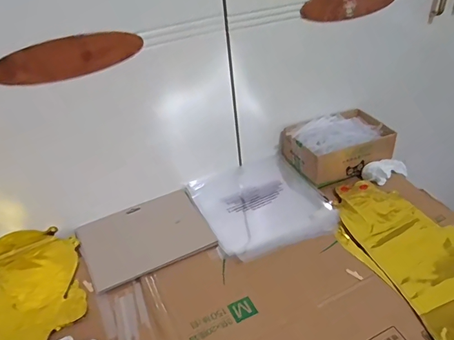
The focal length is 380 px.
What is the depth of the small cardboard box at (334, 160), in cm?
74.8
